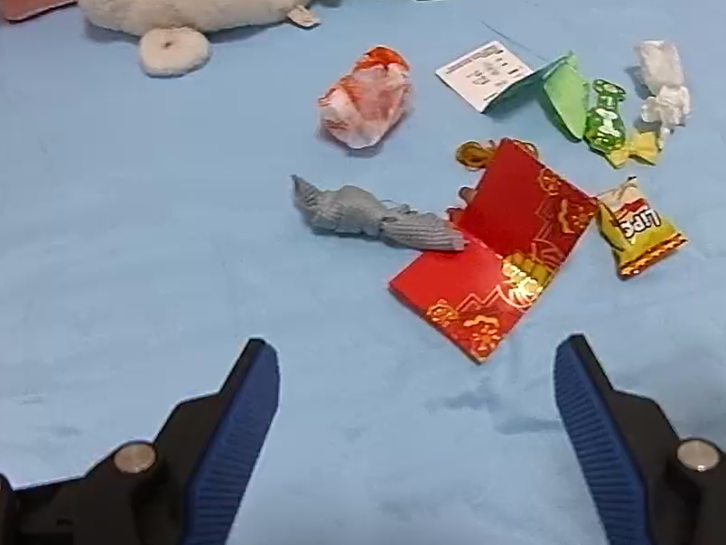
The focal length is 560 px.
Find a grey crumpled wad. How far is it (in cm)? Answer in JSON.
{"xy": [366, 215], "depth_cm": 41.2}
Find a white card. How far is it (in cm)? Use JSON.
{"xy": [484, 73], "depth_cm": 54.4}
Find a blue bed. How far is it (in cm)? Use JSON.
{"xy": [4, 257], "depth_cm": 39.7}
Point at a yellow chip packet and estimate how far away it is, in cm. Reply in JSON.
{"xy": [637, 230], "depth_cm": 42.4}
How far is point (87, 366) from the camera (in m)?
0.353
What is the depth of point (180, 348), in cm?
37.0
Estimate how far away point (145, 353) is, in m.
0.364
